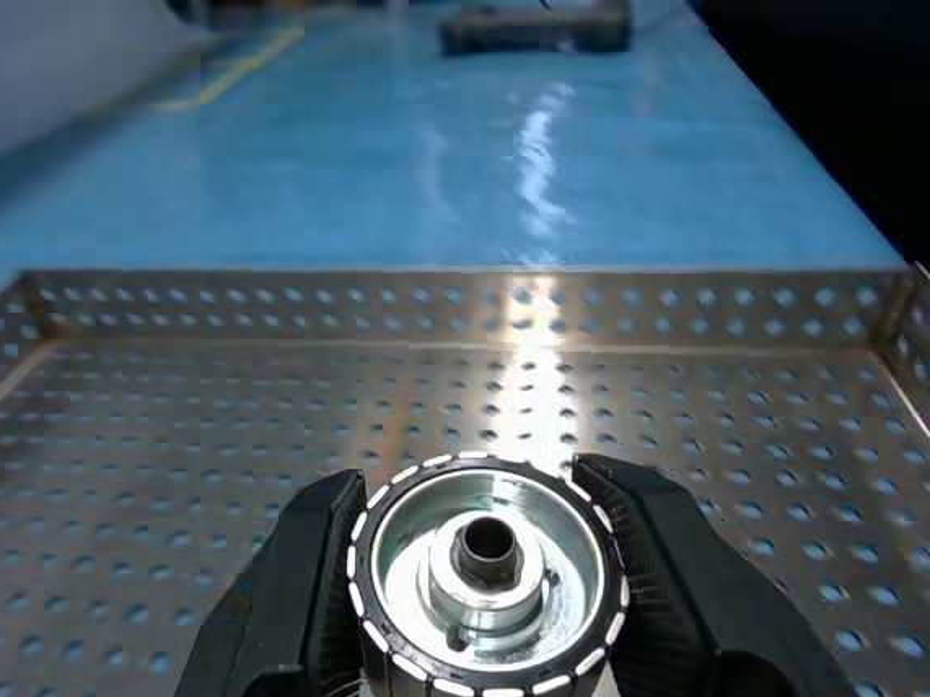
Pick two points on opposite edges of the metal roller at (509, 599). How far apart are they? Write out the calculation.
Real size ~ 3.3 cm
Edges: (361, 630), (622, 576)
Size in pixels = sqrt((622 - 361)**2 + (630 - 576)**2) = 267 px
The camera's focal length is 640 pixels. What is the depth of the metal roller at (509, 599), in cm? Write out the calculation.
Distance = focal length * real size / size in pixels = 640 * 3.3 / 267 = 7.9 cm
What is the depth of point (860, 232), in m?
0.343
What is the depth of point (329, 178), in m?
0.448
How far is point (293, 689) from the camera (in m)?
0.064
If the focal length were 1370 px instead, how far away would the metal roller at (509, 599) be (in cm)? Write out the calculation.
Distance = focal length * real size / size in pixels = 1370 * 3.3 / 267 = 16.9 cm
